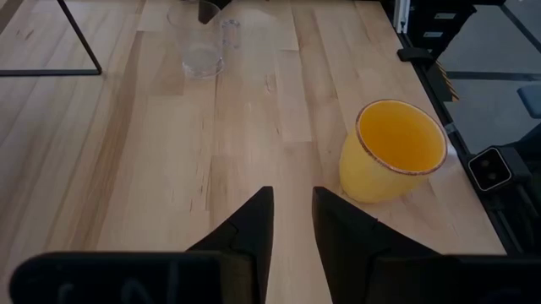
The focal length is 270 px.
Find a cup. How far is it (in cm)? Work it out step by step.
Position in the image: (395, 144)
Edge pixels: (368, 202), (416, 107)
Size in the image = sqrt((416 - 368)^2 + (202 - 107)^2) = 106 px
Actual size ≈ 11.2 cm
Distance = focal length * actual size / size in the image = 270 * 11.2 / 106 = 28.5 cm
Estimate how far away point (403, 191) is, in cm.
26.8
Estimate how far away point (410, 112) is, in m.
0.282
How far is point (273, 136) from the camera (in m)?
0.375
